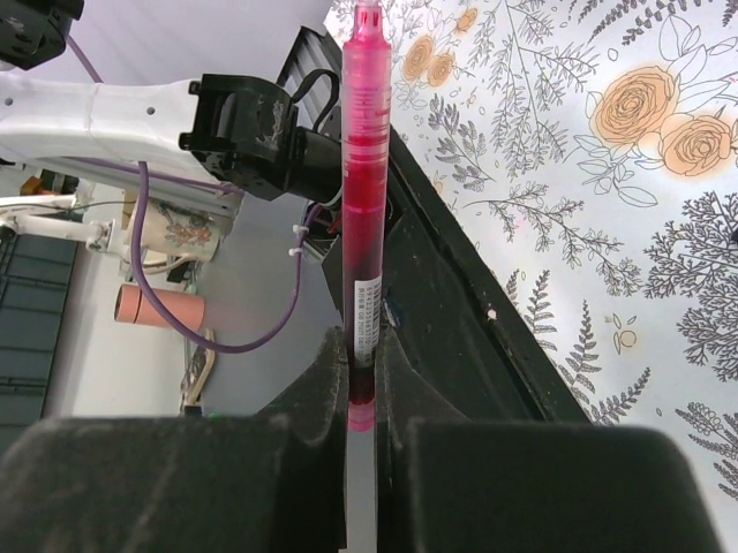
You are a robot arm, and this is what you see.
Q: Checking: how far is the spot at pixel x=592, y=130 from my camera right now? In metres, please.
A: 0.240 m
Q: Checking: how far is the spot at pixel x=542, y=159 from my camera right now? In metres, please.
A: 0.263 m
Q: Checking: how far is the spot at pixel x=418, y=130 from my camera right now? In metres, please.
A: 0.369 m
